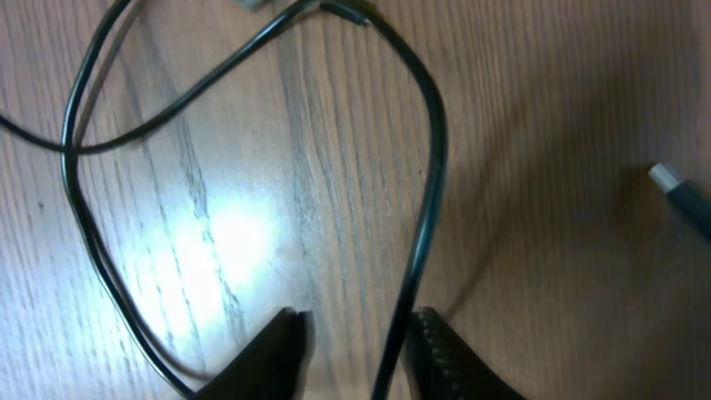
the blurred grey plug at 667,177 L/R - right
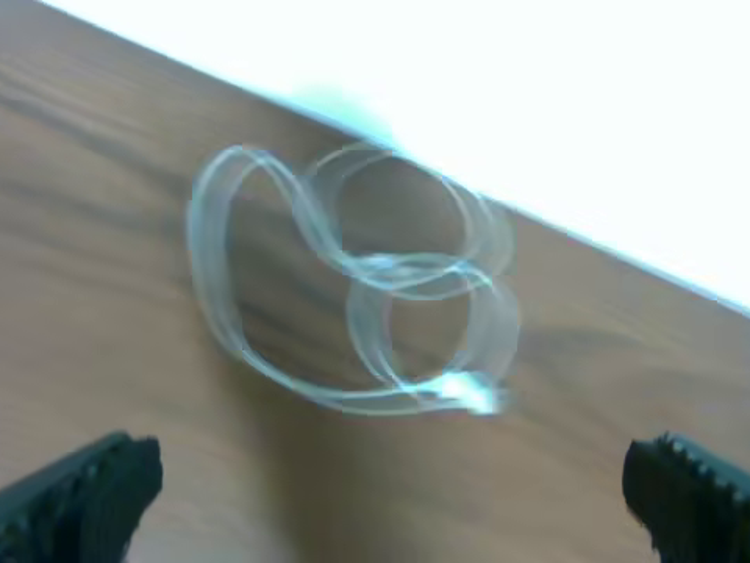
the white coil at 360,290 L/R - left
